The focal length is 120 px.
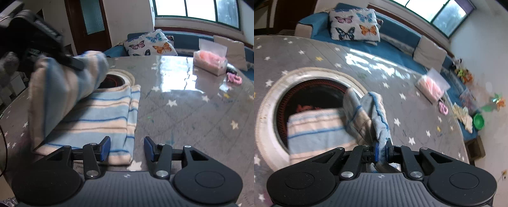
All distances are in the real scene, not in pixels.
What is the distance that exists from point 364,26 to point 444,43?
82.80 inches

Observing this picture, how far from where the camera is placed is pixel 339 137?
0.209 meters

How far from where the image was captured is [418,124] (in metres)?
0.371

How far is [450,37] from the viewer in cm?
211.6

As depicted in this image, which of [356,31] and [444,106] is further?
[356,31]

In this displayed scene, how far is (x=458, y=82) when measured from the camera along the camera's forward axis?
68.22 inches

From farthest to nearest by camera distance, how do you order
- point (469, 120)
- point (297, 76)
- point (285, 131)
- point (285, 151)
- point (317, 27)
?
point (469, 120) > point (317, 27) > point (297, 76) > point (285, 131) > point (285, 151)

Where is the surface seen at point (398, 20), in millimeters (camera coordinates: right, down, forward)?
(277, -1566, 1569)

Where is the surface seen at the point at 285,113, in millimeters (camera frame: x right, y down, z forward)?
(-217, 4, 199)

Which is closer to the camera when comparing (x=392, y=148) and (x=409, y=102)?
(x=392, y=148)

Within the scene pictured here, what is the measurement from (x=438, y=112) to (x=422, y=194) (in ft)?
1.601

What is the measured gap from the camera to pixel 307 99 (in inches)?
9.69

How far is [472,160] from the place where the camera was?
4.124ft

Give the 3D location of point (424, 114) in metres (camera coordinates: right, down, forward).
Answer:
(0.159, 0.008, 0.419)

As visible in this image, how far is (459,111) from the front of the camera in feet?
4.333

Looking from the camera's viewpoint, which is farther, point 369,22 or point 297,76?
point 369,22

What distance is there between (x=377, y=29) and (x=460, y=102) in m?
1.620

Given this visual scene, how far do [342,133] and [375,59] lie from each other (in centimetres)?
38.0

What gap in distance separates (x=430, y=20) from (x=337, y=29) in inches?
82.92

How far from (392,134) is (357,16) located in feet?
4.700

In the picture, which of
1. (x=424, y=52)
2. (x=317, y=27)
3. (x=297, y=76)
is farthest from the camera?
(x=424, y=52)

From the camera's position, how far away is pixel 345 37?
1.063 m

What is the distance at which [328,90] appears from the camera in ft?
0.947
